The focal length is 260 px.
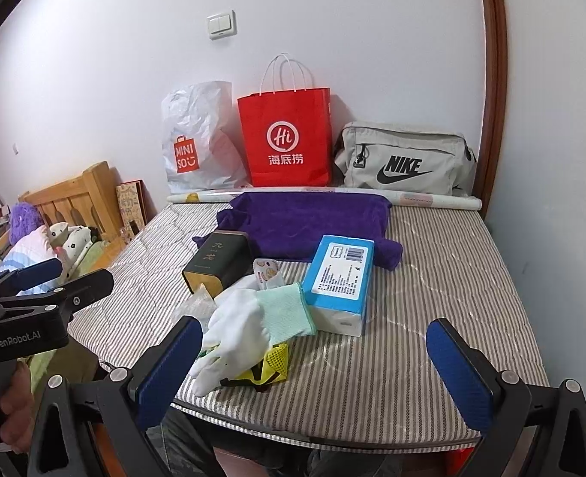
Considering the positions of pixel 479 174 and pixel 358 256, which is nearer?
pixel 358 256

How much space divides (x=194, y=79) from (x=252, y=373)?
83.7cm

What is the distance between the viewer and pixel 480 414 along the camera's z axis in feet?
0.176

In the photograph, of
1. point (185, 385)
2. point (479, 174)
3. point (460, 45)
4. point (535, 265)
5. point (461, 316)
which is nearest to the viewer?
point (185, 385)

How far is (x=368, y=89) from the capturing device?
641 millimetres

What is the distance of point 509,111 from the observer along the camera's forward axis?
483 millimetres

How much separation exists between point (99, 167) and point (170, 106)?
535mm

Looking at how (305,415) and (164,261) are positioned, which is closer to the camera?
(305,415)

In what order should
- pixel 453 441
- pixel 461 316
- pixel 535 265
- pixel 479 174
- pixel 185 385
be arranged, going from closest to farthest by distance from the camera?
1. pixel 453 441
2. pixel 185 385
3. pixel 461 316
4. pixel 535 265
5. pixel 479 174

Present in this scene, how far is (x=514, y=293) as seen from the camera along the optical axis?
0.352 m

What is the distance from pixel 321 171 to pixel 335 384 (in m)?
0.540

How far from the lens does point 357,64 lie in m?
0.605

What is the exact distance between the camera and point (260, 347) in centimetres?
31.0

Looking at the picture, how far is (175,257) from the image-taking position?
0.548m

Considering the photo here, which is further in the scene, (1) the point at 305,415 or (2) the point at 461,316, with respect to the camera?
(2) the point at 461,316

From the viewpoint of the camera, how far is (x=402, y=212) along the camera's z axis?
1.954 ft

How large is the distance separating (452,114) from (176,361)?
0.845 m

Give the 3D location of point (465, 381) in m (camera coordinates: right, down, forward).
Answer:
(0.059, 0.050, 0.067)

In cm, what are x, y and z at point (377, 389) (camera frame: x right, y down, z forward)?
(10.3, 18.9, 27.8)

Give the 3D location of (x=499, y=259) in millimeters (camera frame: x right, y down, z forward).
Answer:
(426, 43, 425)

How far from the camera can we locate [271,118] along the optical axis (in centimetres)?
63.2

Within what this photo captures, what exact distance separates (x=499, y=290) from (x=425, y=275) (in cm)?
15.3

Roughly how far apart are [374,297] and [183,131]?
2.080 ft
